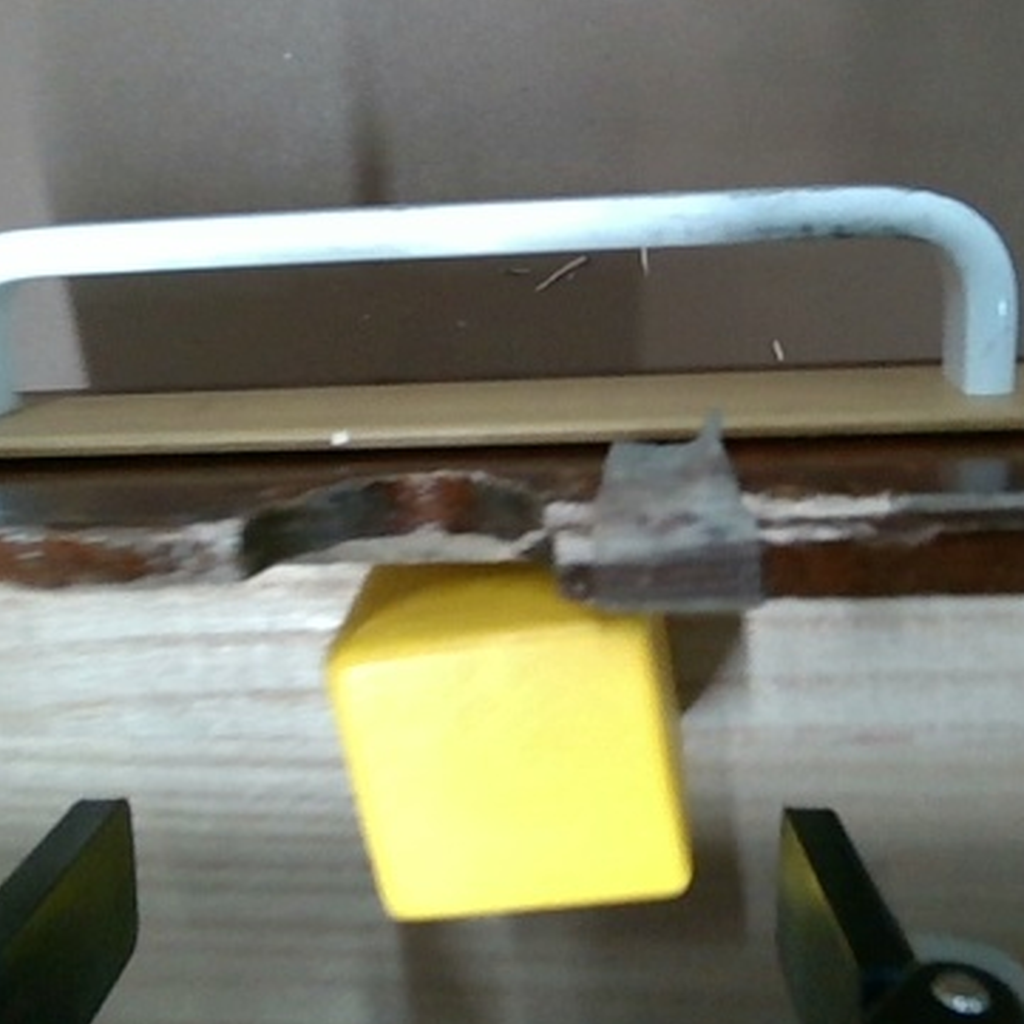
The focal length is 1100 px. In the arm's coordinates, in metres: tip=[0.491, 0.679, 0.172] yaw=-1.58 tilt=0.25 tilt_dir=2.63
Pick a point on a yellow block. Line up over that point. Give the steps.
Yellow block: pixel (506, 710)
Where the gripper would land: (478, 792)
Error right in the picture ≈ 0.005 m
Error up in the picture ≈ 0.015 m
Picture right, in the arm's axes = (cos(yaw), sin(yaw)) = (cos(-1.58), sin(-1.58)) = (-0.009, -1.000)
Picture up, in the arm's axes = (-sin(yaw), cos(yaw)) = (1.000, -0.009)
Move = error right × picture right + error up × picture up = 0.005 × (-0.009, -1.000) + 0.015 × (1.000, -0.009) = (0.015, -0.005) m
Target = tip + move = (0.491, 0.679) + (0.015, -0.005) = (0.506, 0.674) m
Distance to move = √(0.015² + (-0.005)²) = 0.016 m
Lined up already (within 0.02 m)? 0.016 < 0.02, so yes
